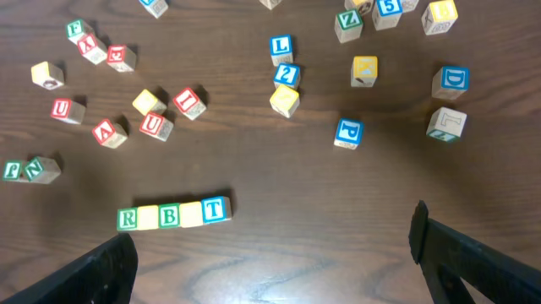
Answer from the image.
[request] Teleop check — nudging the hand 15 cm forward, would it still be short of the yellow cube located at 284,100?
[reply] yep
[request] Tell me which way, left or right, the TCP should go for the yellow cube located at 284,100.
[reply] right
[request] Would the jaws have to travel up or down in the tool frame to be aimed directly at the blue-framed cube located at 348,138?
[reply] down
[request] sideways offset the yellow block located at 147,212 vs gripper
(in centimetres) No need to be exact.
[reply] left: 16 cm
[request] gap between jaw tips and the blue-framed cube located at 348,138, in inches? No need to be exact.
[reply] about 11 in
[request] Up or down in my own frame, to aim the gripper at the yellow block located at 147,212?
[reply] down
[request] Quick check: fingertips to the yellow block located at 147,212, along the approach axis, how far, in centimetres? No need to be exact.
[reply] about 22 cm
